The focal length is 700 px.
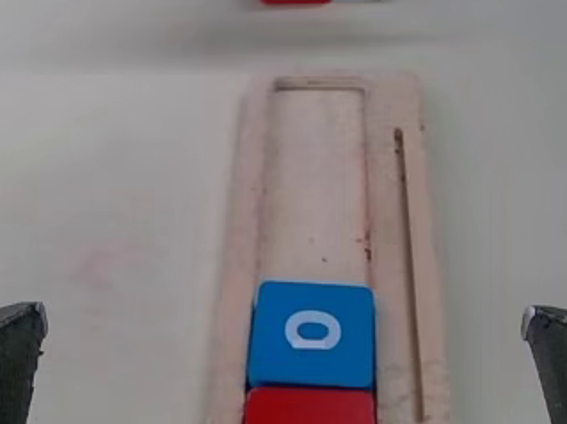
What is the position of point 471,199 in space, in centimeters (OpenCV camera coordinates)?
(5.7, -0.3, 21.9)

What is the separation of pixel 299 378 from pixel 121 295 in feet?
0.19

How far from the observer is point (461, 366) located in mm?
180

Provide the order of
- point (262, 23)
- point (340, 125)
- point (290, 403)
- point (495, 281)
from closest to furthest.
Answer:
point (290, 403) → point (495, 281) → point (340, 125) → point (262, 23)

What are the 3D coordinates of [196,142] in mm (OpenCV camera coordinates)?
(-29, -23, 234)

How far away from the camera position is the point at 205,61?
0.27 meters

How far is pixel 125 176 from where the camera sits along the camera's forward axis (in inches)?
8.78

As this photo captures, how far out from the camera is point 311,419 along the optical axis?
0.525 ft

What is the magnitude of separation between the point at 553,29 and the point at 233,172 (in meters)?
0.14

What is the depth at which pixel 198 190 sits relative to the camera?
219 mm

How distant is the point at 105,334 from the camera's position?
18.3 centimetres

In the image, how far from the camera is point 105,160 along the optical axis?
228 mm

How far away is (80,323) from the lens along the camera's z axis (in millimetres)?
185

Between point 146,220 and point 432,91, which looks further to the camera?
point 432,91

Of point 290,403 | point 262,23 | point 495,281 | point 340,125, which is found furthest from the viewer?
point 262,23

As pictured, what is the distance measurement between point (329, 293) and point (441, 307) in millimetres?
30

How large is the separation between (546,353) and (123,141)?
16.9 cm

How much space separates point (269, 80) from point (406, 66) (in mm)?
51

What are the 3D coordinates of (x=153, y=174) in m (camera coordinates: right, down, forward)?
(-0.042, -0.012, 0.224)

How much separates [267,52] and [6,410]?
207 millimetres

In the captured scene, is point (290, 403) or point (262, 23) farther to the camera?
point (262, 23)

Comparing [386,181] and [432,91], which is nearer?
[386,181]

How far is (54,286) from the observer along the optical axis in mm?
193
